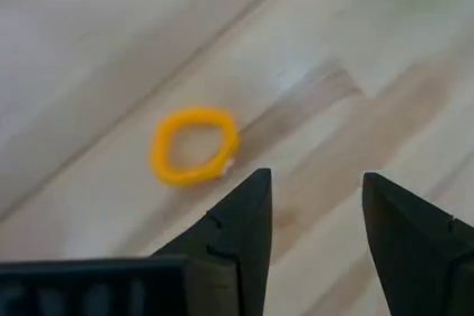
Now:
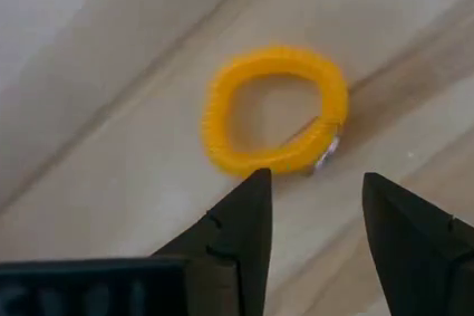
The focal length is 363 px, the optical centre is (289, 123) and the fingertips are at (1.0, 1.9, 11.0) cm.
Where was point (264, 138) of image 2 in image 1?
[188, 162]
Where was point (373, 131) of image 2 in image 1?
[255, 154]
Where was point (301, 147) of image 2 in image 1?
[212, 164]
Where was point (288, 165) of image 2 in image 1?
[204, 175]
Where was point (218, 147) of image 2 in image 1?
[161, 168]
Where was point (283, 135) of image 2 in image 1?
[200, 159]
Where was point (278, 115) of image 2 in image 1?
[196, 148]
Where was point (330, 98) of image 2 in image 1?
[230, 135]
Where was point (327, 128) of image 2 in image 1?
[228, 153]
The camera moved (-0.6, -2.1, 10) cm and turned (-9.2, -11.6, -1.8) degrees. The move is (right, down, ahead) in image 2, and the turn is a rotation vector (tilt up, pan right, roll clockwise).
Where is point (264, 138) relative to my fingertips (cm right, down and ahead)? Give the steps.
In image 1: (188, 162)
Lens distortion: small
Corrected for the turn = (188, 162) rotated by (9.2, 11.6, 1.8) degrees = (264, 101)
Shift in y = 101 - 138 = -37 px
Pixels from centre = 101 - 123 = -22 px
Depth = (focal length * move down - pixels from centre * move ahead) / shift = (363 * (-2.1) - (-22) * 10) / (-37) = (-762.3 - (-220)) / (-37) = -542.3 / (-37) = 14.7 cm
Right of the camera = (x - centre x) * depth / focal length = (264 - 289) * 14.7 / 363 = -1.0 cm
Down from the camera = (y - centre y) * depth / focal length = (138 - 123) * 14.7 / 363 = 0.6 cm
Offset = (right, down, depth) - fingertips = (-1.0, 0.6, 14.7) - (1.0, 1.9, 11.0) = (-2.0, -1.3, 3.7) cm
Is that point where the fingertips would close? no
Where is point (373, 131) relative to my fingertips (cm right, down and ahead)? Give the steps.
In image 1: (255, 154)
Lens distortion: small
Corrected for the turn = (255, 154) rotated by (9.2, 11.6, 1.8) degrees = (329, 95)
Shift in x = 329 - 373 = -44 px
Pixels from centre = 329 - 289 = 40 px
Depth = (focal length * move right - pixels from centre * move ahead) / shift = (363 * (-0.6) - 40 * 10) / (-44) = (-217.8 - 400) / (-44) = -617.8 / (-44) = 14.0 cm
Right of the camera = (x - centre x) * depth / focal length = (373 - 289) * 14.0 / 363 = 3.2 cm
Down from the camera = (y - centre y) * depth / focal length = (131 - 123) * 14.0 / 363 = 0.3 cm
Offset = (right, down, depth) - fingertips = (3.2, 0.3, 14.0) - (1.0, 1.9, 11.0) = (2.2, -1.6, 3.0) cm
Is that point where the fingertips would close? no
